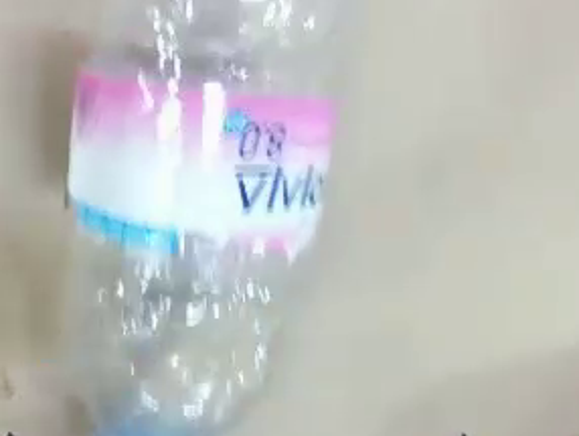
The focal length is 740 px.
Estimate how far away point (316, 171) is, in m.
0.157
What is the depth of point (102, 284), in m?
0.160
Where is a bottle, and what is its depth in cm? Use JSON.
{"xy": [197, 171], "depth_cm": 14.1}
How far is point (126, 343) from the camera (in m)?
0.165
